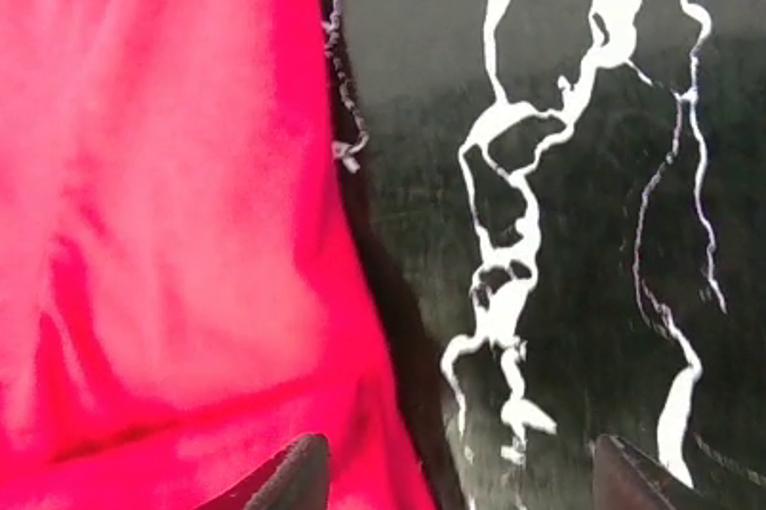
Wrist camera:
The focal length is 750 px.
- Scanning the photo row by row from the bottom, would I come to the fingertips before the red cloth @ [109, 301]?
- yes
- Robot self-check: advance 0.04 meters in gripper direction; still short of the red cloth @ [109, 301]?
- yes
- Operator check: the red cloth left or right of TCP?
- left
